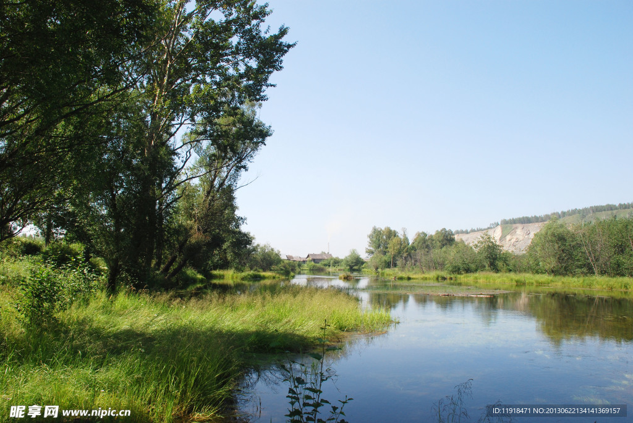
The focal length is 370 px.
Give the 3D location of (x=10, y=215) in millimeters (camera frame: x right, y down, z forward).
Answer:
(-8826, 125, 10594)

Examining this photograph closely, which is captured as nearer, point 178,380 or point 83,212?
point 178,380

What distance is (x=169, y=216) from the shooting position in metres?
19.7

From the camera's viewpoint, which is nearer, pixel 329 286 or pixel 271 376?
pixel 271 376

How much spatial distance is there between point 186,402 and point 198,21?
15529 millimetres

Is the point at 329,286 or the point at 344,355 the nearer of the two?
the point at 344,355

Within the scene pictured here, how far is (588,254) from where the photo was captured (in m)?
46.0

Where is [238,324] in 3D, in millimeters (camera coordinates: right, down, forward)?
(-2148, 3132, 10180)

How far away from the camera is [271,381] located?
7.66 metres

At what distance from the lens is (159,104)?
15367mm

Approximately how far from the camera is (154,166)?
639 inches

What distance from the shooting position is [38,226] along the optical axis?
13.7 metres

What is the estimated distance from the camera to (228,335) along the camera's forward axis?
871cm

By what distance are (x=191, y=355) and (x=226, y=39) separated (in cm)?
1418

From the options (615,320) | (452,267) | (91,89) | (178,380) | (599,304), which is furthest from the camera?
(452,267)

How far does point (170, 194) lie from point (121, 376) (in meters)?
16.2

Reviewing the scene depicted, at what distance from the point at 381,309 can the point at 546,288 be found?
96.5 ft

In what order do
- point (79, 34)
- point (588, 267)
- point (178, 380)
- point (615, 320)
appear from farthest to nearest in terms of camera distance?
point (588, 267) > point (615, 320) > point (79, 34) > point (178, 380)

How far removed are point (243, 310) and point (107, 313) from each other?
4289 mm

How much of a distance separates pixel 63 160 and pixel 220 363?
294 inches

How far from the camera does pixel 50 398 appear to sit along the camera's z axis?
4.34 m

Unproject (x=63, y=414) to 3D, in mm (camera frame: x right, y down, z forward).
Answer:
(-2926, 2351, 4250)

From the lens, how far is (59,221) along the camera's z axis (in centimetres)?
1412
